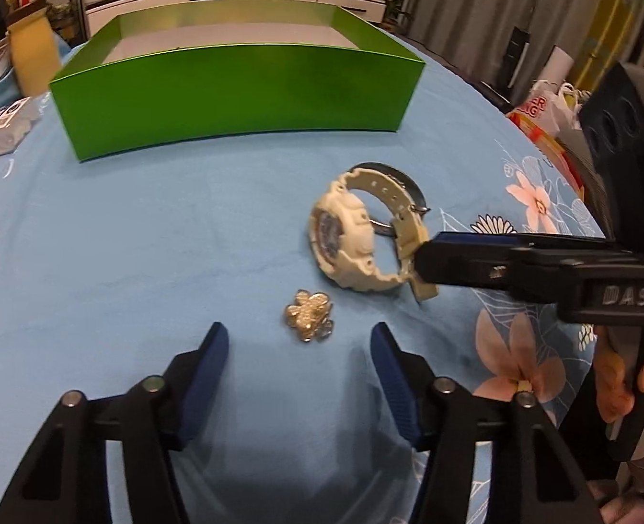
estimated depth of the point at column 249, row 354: 125mm.
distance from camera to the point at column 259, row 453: 103mm.
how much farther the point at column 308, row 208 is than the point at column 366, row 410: 52mm.
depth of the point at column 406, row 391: 80mm.
